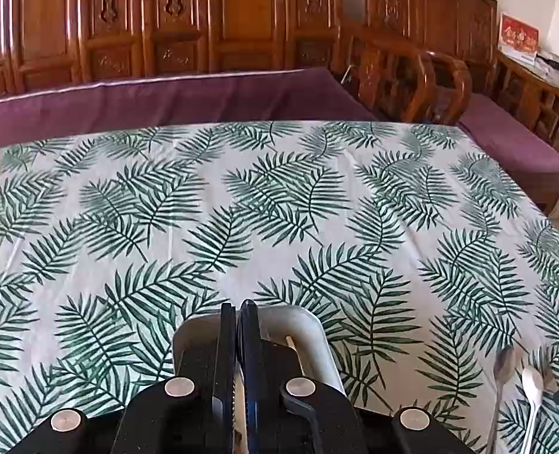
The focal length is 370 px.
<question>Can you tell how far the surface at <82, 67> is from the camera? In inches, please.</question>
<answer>40.1 in</answer>
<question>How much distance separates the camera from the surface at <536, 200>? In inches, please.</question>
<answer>42.9 in</answer>
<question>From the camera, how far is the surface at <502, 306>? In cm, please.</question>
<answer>39.6 cm</answer>
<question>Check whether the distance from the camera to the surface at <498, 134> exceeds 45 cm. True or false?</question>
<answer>true</answer>
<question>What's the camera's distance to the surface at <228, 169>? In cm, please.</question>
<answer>53.1 cm</answer>
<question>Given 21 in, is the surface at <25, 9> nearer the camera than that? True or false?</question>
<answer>false</answer>
